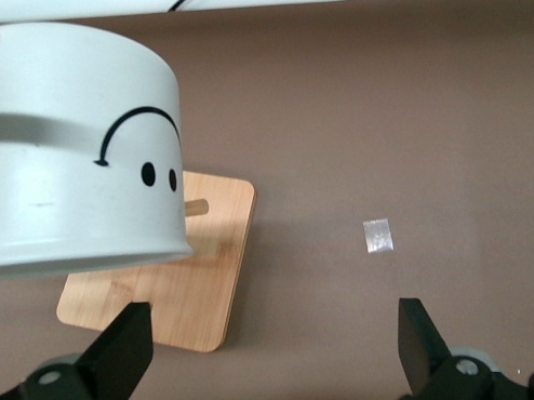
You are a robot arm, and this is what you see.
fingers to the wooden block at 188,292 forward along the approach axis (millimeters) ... 213
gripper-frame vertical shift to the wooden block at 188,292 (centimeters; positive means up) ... -8.6
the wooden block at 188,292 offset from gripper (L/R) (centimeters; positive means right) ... -9.6
